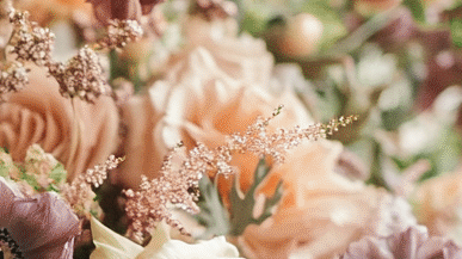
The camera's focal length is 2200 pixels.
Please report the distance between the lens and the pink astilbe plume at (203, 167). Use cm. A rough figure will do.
81 cm

